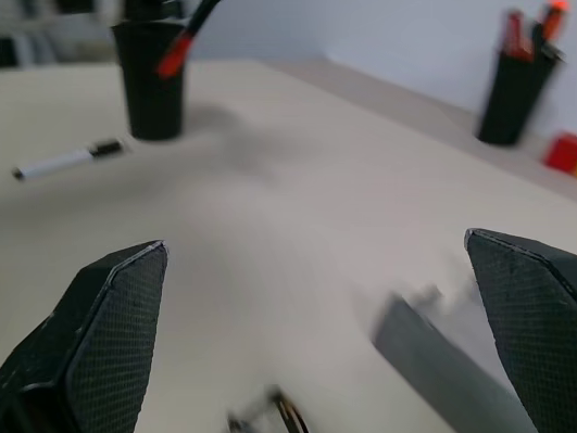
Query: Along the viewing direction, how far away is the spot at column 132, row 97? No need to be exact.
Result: 0.42 m
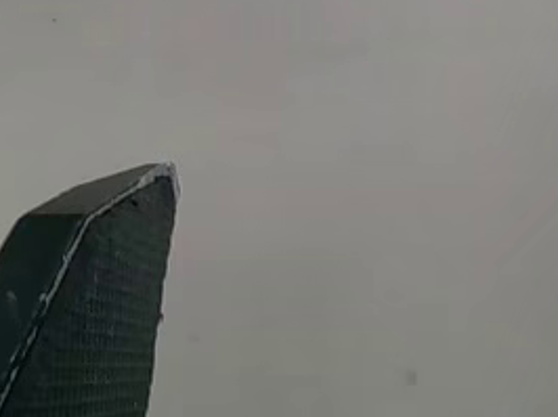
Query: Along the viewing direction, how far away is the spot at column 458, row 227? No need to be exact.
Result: 0.11 m
